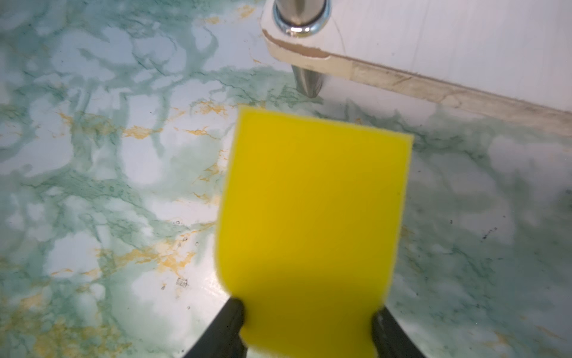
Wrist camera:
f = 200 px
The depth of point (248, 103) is seventeen centimetres.
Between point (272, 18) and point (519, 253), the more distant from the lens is point (519, 253).
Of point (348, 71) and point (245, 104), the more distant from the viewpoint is point (245, 104).
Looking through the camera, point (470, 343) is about thirteen centimetres away.
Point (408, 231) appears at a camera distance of fifteen centimetres.
